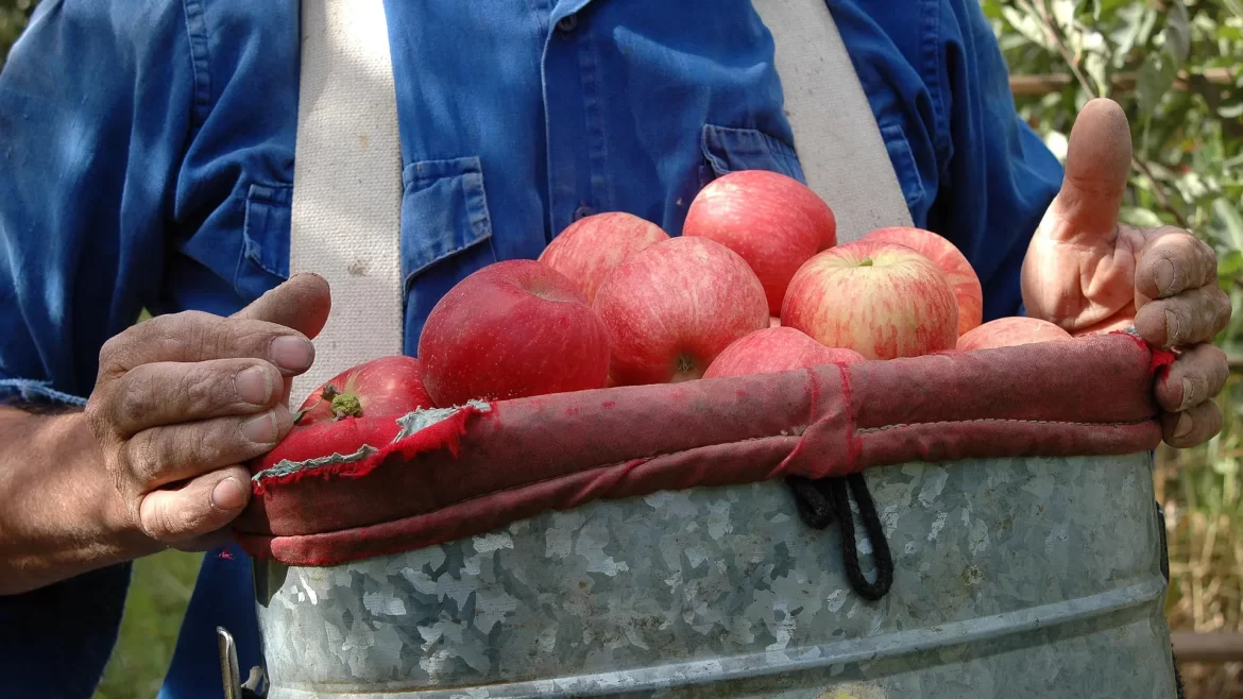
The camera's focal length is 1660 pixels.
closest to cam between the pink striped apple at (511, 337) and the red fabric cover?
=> The red fabric cover.
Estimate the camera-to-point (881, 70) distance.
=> Approx. 108.5 centimeters.
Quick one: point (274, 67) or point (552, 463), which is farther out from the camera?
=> Point (274, 67).
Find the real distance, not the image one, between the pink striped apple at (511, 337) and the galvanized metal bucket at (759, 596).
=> Approx. 17.2 centimeters.
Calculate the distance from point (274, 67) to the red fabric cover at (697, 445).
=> Approx. 42.7 centimeters.
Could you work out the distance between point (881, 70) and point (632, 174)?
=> Approx. 21.0 centimeters.
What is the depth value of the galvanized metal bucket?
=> Approx. 65.7 centimeters.
